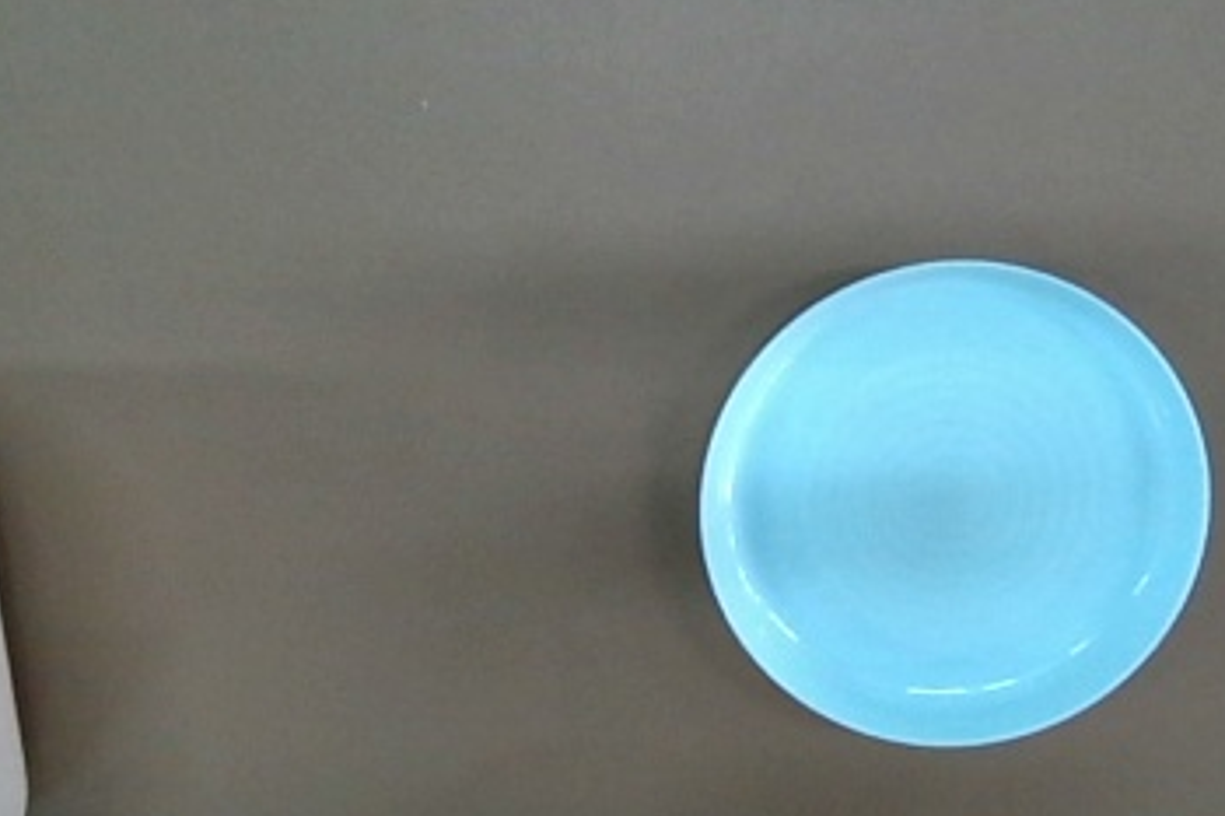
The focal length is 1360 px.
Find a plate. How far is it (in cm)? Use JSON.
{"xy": [953, 474], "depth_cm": 50.1}
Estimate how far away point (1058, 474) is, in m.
0.501
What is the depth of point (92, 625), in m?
0.514
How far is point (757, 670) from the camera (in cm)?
52.3
